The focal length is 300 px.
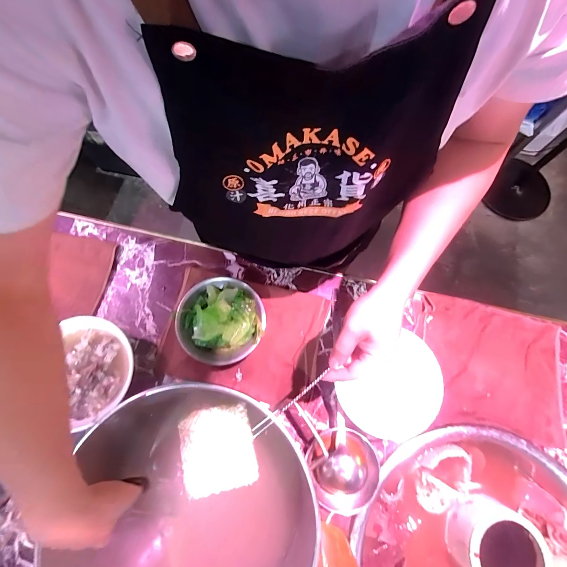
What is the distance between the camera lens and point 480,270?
4.939 ft

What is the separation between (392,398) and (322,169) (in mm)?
377

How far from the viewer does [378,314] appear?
1.177 ft

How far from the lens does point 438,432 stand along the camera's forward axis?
526 millimetres

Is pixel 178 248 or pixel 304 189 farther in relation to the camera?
pixel 178 248

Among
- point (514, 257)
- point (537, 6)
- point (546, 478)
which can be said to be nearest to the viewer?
point (537, 6)

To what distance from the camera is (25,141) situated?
19.6 cm

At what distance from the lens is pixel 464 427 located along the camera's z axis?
52.5 cm

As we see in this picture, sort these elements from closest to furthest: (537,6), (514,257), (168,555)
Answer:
(537,6) → (168,555) → (514,257)

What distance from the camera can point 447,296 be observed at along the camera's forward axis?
0.600 metres

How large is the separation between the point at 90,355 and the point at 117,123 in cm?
42.6

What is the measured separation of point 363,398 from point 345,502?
0.158 metres

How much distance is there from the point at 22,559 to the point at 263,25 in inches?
29.59

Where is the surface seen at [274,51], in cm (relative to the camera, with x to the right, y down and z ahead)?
(-0.6, -15.2, 19.9)

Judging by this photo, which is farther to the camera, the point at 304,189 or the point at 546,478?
the point at 546,478

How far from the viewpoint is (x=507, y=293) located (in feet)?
4.610

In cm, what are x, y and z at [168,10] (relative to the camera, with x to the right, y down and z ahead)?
(-6.6, -15.6, 17.4)

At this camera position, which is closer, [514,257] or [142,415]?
[142,415]

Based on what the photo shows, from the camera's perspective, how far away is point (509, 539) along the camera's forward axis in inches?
20.54

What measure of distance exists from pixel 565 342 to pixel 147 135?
77.8 centimetres

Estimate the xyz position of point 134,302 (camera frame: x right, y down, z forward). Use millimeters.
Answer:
(-289, 36, 588)

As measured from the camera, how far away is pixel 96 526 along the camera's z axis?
13.08 inches

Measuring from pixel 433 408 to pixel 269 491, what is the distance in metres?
0.319
